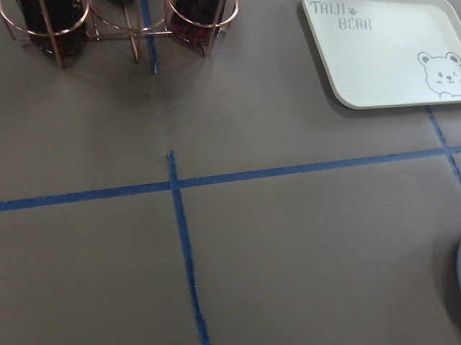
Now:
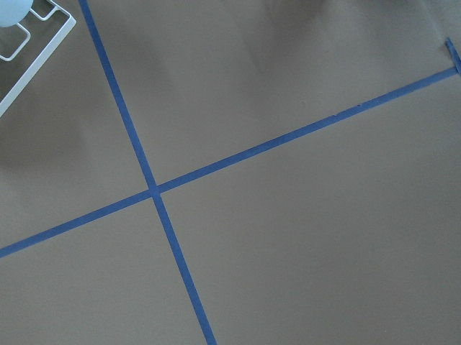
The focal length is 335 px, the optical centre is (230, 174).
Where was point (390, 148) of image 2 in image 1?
[55, 257]
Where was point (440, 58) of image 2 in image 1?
[155, 169]
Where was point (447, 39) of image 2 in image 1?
[170, 152]
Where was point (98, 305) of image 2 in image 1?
out of view
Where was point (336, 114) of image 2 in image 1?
[5, 202]
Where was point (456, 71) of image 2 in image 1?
[168, 187]
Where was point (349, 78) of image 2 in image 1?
[42, 165]
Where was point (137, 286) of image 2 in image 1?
out of view
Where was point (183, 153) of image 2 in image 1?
out of view
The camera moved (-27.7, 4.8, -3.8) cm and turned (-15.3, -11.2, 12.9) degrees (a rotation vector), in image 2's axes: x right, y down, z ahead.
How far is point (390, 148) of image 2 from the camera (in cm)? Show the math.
In image 1: (55, 257)
Lens distortion: small
Corrected for the turn = (55, 257) rotated by (15.3, 11.2, -12.9) degrees = (147, 190)
Shift in x = 147 - 390 = -243 px
Pixels from centre = 147 - 230 = -83 px
Depth = (focal length * move right - pixels from centre * move ahead) / shift = (335 * (-27.7) - (-83) * (-3.8)) / (-243) = (-9279.5 - 315.4) / (-243) = -9594.9 / (-243) = 39.5 cm
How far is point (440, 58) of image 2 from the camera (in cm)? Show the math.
In image 1: (155, 169)
Lens distortion: small
Corrected for the turn = (155, 169) rotated by (15.3, 11.2, -12.9) degrees = (211, 89)
Shift in x = 211 - 440 = -229 px
Pixels from centre = 211 - 230 = -19 px
Depth = (focal length * move right - pixels from centre * move ahead) / shift = (335 * (-27.7) - (-19) * (-3.8)) / (-229) = (-9279.5 - 72.2) / (-229) = -9351.7 / (-229) = 40.8 cm
